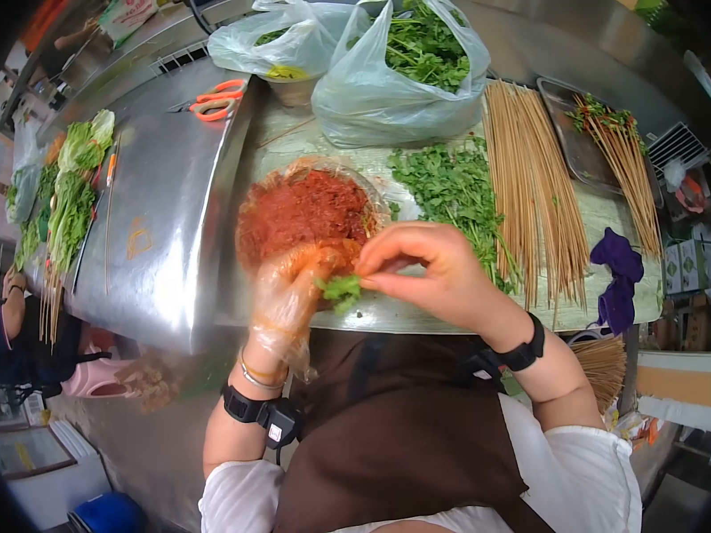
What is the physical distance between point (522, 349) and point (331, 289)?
0.19 metres

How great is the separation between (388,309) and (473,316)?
0.623 ft

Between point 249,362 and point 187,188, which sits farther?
point 187,188

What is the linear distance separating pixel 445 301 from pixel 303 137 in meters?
0.40

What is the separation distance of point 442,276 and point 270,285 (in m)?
0.15

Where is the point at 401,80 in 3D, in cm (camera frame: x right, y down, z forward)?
(5.9, -24.4, 29.3)

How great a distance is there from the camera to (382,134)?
0.39 meters

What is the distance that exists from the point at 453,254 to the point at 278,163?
1.228ft

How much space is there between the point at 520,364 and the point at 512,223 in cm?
24.5

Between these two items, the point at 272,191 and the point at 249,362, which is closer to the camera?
the point at 249,362

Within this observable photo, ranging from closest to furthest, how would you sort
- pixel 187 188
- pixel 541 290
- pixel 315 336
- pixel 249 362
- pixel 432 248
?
pixel 432 248 → pixel 249 362 → pixel 187 188 → pixel 541 290 → pixel 315 336

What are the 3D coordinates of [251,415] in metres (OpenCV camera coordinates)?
(-0.112, 0.158, 0.244)

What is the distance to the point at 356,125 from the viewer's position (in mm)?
379

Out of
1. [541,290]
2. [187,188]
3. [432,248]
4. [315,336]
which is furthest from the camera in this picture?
[315,336]

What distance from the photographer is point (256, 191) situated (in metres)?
0.37

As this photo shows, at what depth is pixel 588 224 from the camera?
0.38 m

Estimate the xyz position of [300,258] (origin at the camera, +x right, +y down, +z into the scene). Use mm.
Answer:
(-51, -7, 247)

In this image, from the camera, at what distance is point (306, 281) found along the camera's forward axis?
0.24 metres

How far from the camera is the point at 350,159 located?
0.44 m

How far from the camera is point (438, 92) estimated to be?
0.970ft

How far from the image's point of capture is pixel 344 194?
372mm

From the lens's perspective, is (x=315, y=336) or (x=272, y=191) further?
(x=315, y=336)

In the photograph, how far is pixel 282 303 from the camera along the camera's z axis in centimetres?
22.8
